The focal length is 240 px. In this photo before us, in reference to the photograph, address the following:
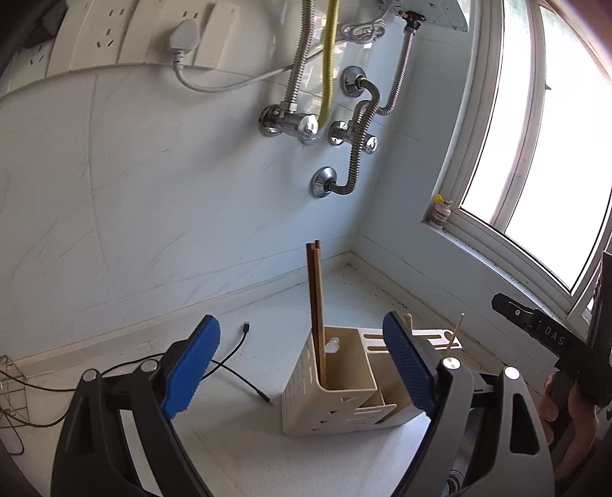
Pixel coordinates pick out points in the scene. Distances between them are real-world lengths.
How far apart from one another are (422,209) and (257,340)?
46.2 centimetres

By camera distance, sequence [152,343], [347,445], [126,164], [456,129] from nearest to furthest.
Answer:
[126,164] < [347,445] < [152,343] < [456,129]

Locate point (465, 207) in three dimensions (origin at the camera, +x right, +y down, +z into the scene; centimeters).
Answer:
(42.7, -12.9, 50.2)

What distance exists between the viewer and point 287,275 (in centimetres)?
52.0

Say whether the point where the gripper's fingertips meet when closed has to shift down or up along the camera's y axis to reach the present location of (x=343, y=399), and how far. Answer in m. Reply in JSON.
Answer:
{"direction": "down", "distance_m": 0.098}

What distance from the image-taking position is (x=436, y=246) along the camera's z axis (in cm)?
49.9

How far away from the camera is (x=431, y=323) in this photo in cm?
52.7

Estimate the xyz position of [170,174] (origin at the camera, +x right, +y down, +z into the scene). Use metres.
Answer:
(-0.157, -0.098, 0.235)

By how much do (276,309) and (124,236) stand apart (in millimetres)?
323

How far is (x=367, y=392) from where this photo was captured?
180 millimetres

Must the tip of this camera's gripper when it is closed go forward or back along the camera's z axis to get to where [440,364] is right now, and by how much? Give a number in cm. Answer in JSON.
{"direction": "back", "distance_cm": 6.1}

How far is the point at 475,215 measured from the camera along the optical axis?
0.488 metres

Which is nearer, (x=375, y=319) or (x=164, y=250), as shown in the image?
(x=164, y=250)

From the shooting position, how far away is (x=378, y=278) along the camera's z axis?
2.047 feet

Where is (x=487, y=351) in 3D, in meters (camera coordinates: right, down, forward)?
(0.469, 0.241, 0.423)

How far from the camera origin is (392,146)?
0.512m

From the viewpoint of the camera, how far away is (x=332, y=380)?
0.874ft

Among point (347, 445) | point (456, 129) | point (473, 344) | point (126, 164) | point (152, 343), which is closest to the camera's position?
point (126, 164)

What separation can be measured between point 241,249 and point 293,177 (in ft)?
0.485

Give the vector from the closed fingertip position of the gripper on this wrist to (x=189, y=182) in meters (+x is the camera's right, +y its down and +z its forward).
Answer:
(-0.140, -0.127, 0.128)

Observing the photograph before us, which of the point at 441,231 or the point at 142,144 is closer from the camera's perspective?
the point at 142,144

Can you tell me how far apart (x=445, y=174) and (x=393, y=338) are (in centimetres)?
55.2

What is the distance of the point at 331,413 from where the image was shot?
20.9 cm

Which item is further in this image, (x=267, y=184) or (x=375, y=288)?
(x=375, y=288)

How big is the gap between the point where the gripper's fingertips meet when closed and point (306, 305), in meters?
0.377

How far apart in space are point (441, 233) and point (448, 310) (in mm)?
194

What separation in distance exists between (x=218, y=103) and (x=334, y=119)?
0.696 feet
